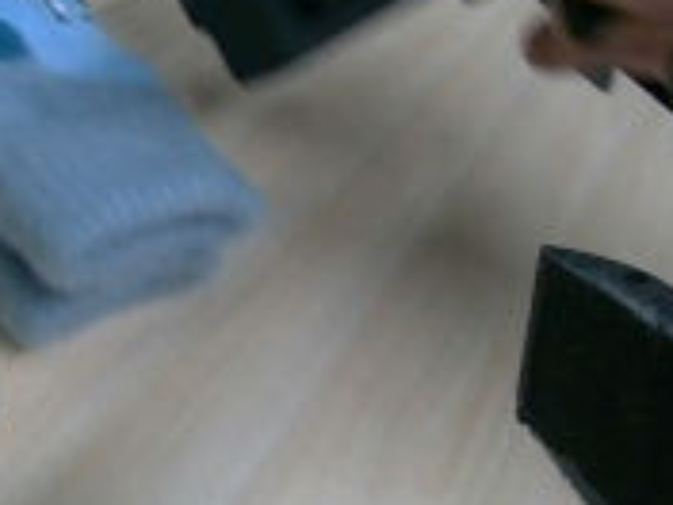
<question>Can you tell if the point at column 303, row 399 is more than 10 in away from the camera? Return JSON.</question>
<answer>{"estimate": false}</answer>
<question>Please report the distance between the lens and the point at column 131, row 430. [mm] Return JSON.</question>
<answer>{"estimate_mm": 162}</answer>
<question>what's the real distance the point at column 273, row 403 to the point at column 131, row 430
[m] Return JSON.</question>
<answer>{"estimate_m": 0.037}</answer>
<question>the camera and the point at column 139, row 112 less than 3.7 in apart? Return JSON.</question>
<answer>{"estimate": false}</answer>
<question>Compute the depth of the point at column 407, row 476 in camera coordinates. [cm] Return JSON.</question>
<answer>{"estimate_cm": 19.8}</answer>
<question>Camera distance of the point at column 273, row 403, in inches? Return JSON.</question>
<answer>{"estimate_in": 7.4}</answer>
